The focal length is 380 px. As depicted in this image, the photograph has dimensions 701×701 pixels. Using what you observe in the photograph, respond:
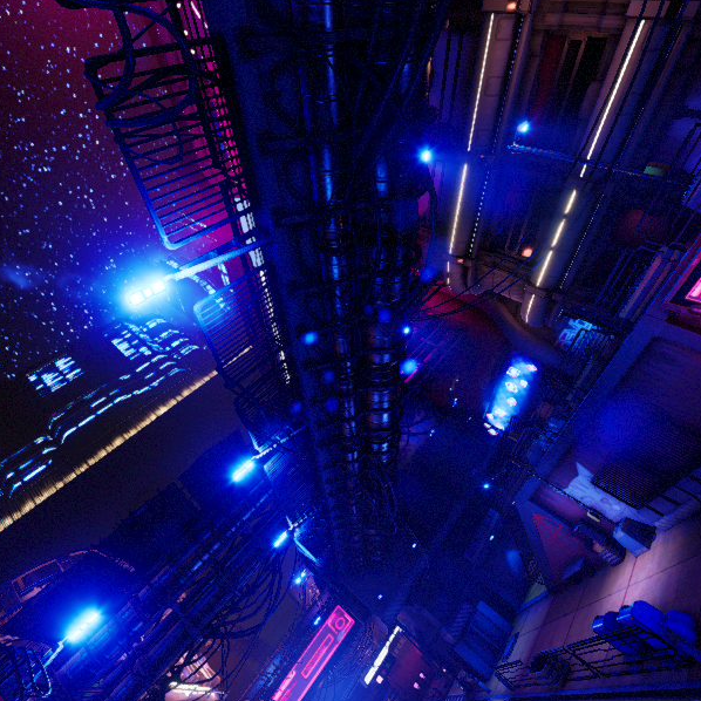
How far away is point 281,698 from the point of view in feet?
133

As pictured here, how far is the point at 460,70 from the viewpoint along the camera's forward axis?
15927 mm

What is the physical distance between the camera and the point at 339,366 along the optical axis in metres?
11.6

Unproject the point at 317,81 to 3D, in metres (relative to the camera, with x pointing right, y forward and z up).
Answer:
(-0.54, 6.15, 4.40)

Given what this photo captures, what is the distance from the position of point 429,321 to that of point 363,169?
90.2 feet

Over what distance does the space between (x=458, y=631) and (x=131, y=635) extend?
73.7 ft

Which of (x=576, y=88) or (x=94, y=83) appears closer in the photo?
(x=94, y=83)

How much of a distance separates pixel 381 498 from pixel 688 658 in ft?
41.2

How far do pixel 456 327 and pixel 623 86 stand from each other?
23.2 m

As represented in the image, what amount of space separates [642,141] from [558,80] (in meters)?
3.79

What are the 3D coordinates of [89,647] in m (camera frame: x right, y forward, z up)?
(-13.17, 19.03, -15.03)

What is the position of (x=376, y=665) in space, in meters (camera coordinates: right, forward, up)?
(2.19, 30.93, -26.02)

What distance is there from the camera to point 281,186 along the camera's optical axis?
8.19 m

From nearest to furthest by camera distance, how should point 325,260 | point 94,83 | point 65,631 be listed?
point 94,83
point 325,260
point 65,631

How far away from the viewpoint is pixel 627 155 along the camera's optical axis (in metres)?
13.2

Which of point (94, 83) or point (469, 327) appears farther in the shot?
point (469, 327)

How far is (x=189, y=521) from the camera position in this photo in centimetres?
2260

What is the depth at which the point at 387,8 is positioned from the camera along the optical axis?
636cm

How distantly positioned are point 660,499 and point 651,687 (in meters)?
5.97

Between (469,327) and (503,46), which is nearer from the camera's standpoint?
(503,46)

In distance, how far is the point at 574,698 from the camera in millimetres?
14032

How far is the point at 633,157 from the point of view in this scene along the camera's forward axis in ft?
44.6

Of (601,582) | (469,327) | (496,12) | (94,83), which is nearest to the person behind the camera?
(94,83)
